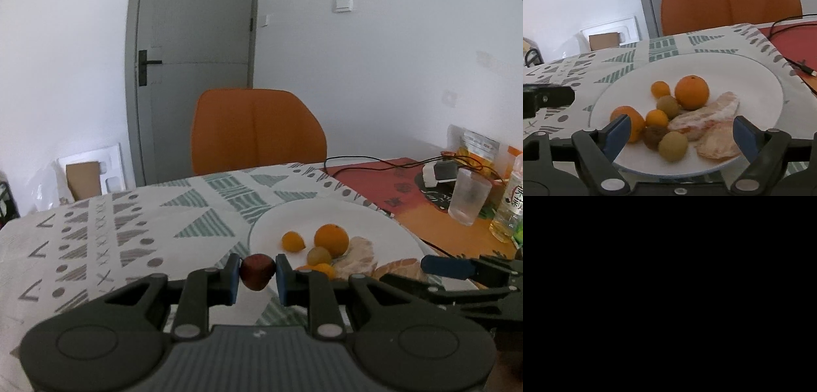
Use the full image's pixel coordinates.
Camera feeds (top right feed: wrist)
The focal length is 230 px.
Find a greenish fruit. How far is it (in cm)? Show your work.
Position in the image: (668, 105)
Opposite edges: (659, 98), (678, 114)
Apparent span = sqrt((678 - 659)**2 + (114 - 98)**2) = 25 px
True span ~ 2.8 cm
Depth = focal length * true span / apparent span = 230 * 2.8 / 25 = 25.8 cm
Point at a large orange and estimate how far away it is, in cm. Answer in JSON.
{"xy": [691, 92], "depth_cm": 25.3}
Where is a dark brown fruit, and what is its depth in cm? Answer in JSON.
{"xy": [655, 137], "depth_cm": 21.0}
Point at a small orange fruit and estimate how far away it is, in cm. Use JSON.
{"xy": [659, 89], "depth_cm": 28.9}
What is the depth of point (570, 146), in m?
0.079
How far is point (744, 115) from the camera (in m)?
0.226
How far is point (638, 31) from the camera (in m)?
1.731
